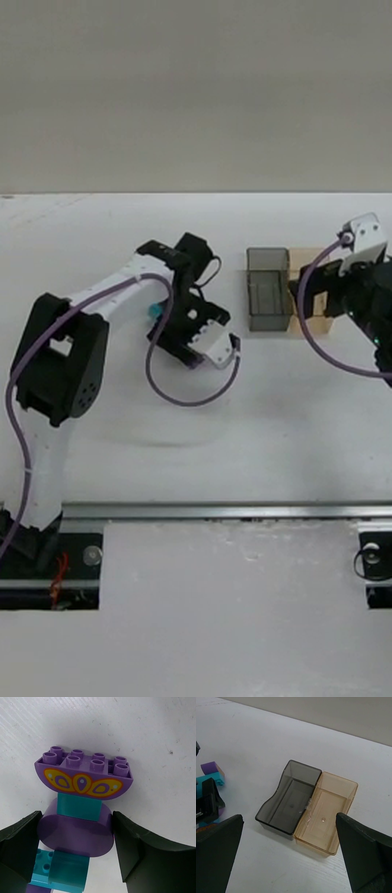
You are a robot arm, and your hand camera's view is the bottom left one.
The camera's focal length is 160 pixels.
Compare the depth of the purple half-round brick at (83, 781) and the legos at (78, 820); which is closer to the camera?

It looks like the purple half-round brick is nearer.

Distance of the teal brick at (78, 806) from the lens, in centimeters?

That's 11.4 cm.

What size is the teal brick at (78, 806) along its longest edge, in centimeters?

Probably 3.1 cm.

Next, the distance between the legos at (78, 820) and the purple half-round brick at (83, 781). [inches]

Approximately 1.3 in.

